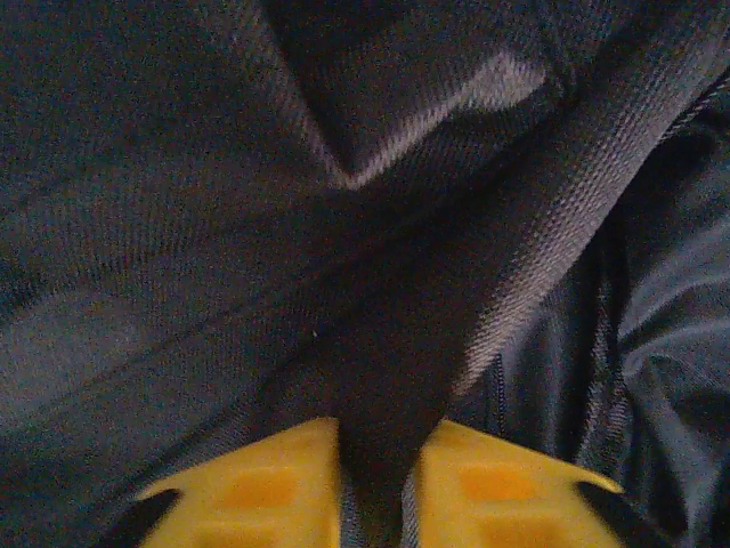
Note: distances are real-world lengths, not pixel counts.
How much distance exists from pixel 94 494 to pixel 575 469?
0.367ft

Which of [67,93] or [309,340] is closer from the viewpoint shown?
[67,93]

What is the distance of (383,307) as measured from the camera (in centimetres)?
9.2

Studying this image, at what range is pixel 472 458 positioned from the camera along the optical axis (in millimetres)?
72

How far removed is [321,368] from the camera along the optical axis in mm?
96

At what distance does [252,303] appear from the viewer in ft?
0.315

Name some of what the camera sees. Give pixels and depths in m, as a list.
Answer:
- backpack [170, 228]: 0.086 m

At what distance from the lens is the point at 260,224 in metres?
0.091

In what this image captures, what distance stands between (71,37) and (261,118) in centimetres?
3.5

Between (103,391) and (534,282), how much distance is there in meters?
0.096

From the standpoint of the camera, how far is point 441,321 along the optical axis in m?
0.082

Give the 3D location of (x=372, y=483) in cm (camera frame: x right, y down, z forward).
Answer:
(0.1, 3.8, 8.0)

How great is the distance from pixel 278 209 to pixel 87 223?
36 millimetres

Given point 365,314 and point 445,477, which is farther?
point 365,314

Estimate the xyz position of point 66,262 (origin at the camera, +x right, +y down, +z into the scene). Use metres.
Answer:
(-0.060, -0.003, 0.087)

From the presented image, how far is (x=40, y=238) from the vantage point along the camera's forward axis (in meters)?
0.085

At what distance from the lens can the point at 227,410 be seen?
10.2cm

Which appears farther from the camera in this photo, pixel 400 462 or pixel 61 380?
pixel 61 380
